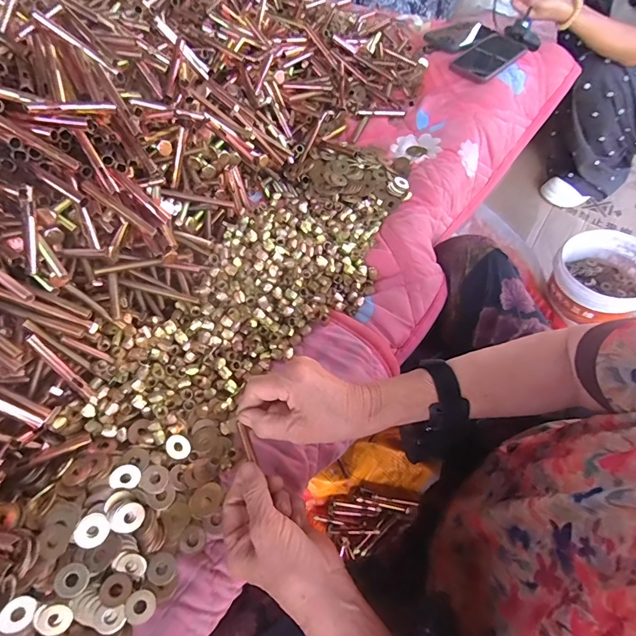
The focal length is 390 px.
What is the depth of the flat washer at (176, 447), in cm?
39.4
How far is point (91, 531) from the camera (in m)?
0.337
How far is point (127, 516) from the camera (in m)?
0.353
